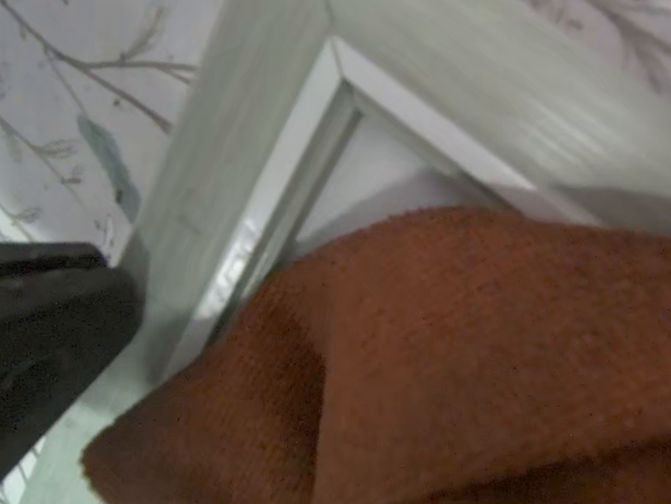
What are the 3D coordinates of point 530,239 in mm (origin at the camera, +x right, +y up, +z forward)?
(31, 2, 75)

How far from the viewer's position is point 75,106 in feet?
0.430

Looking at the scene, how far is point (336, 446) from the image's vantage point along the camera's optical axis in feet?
0.249

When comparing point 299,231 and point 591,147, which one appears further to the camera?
point 299,231

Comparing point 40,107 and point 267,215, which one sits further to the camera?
point 40,107

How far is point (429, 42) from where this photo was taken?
3.36 inches

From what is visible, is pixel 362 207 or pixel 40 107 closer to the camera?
pixel 362 207

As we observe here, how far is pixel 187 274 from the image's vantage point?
109mm

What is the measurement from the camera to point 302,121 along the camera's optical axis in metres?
0.097

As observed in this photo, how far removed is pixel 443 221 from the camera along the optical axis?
0.083m

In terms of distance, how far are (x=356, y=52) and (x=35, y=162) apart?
0.311 feet

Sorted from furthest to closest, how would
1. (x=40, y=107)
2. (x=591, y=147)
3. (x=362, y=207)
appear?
(x=40, y=107) → (x=362, y=207) → (x=591, y=147)

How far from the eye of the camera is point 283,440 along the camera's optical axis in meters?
0.092

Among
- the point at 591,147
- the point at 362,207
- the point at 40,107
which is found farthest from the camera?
the point at 40,107

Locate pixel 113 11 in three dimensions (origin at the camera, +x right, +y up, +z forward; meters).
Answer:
(-0.049, 0.050, 0.122)

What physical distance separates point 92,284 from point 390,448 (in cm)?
5.5

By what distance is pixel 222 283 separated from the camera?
0.361 ft

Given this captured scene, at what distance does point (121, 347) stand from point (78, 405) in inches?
1.33

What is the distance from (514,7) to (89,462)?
0.108 meters

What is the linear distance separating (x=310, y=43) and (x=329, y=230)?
0.034 metres

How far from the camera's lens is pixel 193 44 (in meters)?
0.114

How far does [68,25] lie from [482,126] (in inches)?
3.99

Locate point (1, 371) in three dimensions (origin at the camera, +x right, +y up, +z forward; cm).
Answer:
(-4.6, -1.6, 7.6)
